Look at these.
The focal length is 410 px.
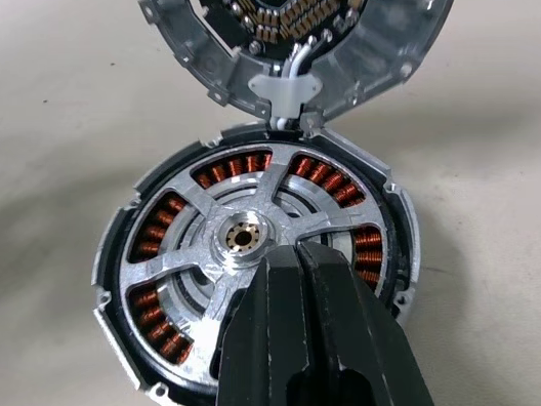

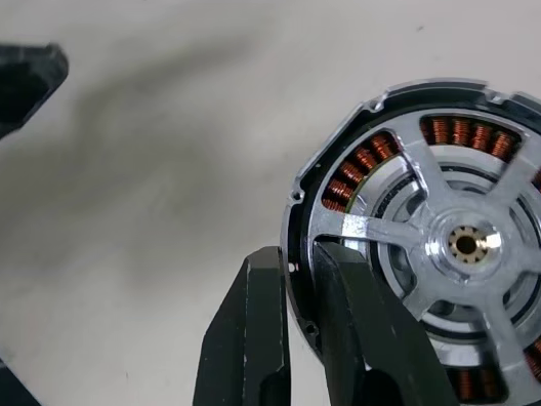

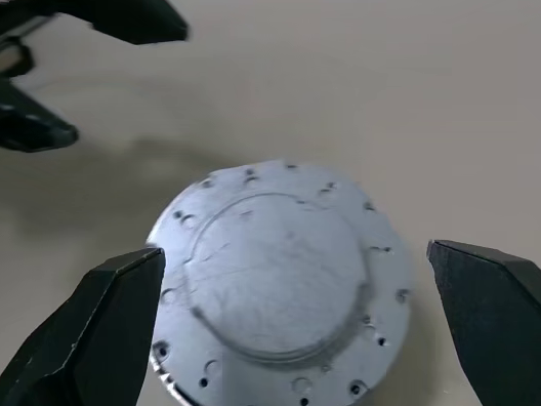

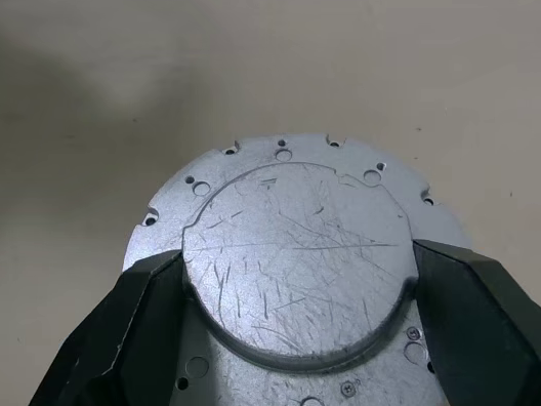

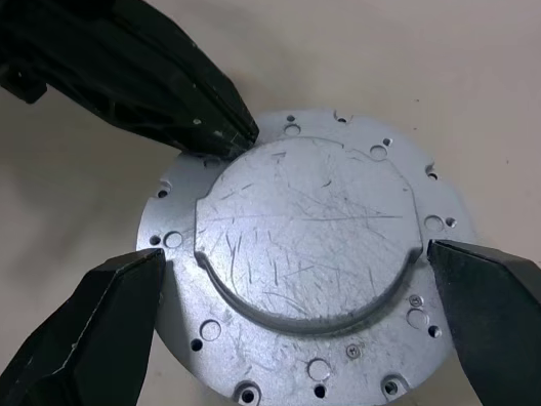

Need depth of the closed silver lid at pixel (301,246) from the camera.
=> 0.097 m
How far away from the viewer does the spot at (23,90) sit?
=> 0.122 m
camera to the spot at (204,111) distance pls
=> 0.108 m
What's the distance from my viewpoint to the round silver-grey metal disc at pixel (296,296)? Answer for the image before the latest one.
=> 0.091 m
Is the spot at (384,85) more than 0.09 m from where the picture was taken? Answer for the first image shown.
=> yes
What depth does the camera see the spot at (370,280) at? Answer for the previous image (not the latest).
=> 0.093 m
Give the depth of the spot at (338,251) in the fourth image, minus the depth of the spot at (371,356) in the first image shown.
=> 0.036 m
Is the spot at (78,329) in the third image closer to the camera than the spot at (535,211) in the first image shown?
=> yes
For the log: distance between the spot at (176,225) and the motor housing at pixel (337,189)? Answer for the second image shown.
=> 0.082 m
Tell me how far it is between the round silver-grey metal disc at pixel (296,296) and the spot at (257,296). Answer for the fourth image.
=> 0.009 m
